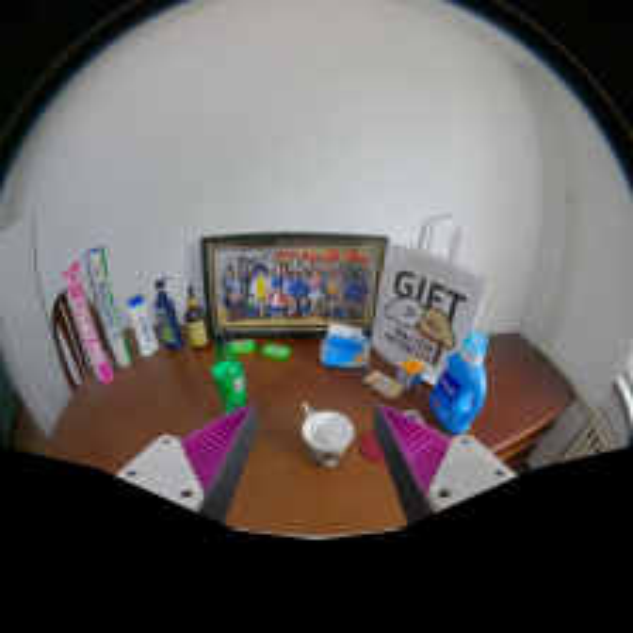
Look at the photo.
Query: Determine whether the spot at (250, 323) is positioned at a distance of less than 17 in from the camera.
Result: no
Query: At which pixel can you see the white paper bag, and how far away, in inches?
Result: (430, 300), 23.6 in
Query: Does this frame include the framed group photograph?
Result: yes
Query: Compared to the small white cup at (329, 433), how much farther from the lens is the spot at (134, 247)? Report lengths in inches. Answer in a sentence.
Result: The spot at (134, 247) sits 10.6 in further back.
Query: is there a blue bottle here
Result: yes
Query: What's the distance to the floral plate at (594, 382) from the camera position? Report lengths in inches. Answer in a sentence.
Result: There isn't a floral plate in this view.
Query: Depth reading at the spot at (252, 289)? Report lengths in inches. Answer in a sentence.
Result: The depth is 31.4 in.
